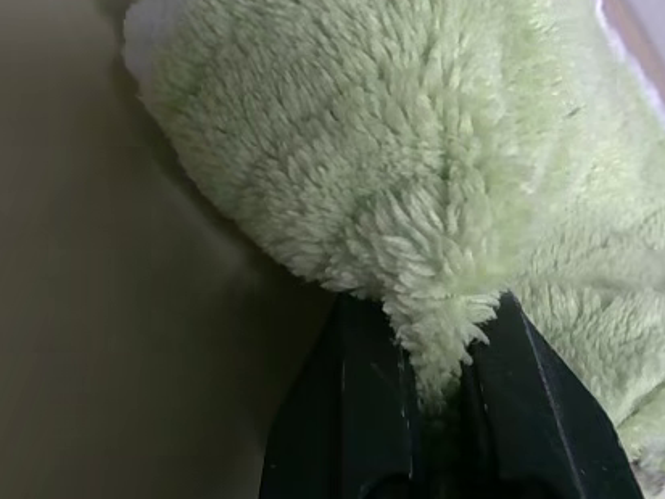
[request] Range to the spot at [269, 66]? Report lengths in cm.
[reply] ~7.6 cm
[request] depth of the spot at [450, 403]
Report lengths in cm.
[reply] ~6.8 cm
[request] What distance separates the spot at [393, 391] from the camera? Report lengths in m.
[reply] ~0.064 m
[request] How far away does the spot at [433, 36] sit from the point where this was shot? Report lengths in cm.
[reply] ~7.2 cm
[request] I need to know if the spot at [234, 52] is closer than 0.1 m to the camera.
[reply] yes
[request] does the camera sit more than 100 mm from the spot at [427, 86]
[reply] no
